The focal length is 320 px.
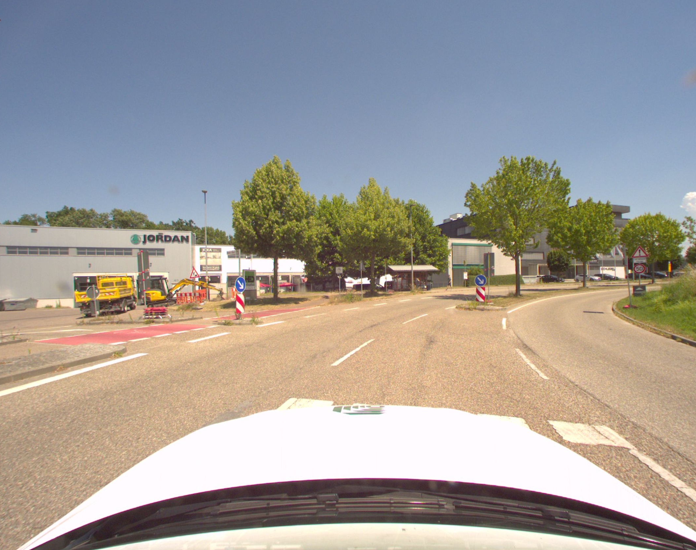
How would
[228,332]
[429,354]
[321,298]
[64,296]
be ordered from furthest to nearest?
[64,296]
[321,298]
[228,332]
[429,354]

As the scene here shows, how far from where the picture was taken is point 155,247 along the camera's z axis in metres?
49.3

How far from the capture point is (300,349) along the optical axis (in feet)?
24.0

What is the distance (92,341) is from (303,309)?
10826 mm

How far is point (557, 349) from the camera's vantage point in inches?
284

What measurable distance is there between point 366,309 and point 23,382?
1301cm

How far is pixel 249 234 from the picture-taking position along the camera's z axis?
1996cm

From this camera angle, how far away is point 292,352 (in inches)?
274

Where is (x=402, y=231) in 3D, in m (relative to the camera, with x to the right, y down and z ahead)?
(4.12, -3.26, 24.12)

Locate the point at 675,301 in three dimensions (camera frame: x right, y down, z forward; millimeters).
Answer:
(12878, 1014, 12208)

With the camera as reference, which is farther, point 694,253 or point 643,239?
point 694,253

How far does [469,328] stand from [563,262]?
152 feet

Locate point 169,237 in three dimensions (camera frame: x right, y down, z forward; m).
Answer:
(-27.45, -5.60, 49.91)

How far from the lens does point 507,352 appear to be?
7019 mm

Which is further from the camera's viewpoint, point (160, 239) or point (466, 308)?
point (160, 239)

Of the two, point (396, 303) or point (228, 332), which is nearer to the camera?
point (228, 332)

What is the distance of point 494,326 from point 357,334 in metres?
4.97

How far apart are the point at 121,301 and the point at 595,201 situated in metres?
42.1

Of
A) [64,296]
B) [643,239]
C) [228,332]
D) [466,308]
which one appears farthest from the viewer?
[64,296]

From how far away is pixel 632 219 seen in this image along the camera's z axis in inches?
1462

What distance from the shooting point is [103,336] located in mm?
9446

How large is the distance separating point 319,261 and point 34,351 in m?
28.1

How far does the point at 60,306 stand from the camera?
45198mm
